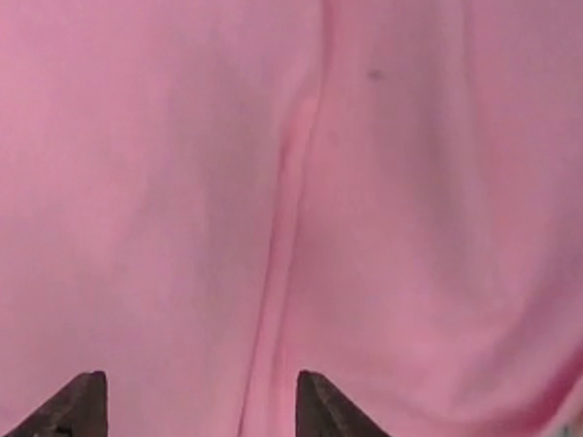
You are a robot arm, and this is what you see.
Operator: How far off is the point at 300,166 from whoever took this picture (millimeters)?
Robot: The point at 300,166 sits about 252 mm away.
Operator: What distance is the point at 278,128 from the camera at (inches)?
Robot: 9.4 in or so.
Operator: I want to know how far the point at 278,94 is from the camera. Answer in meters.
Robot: Approximately 0.238 m.
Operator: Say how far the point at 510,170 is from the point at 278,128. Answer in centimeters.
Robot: About 7.6 cm, straight-line.
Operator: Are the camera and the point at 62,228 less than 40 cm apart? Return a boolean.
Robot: True
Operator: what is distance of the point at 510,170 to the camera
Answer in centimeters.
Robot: Looks like 25.8 cm.
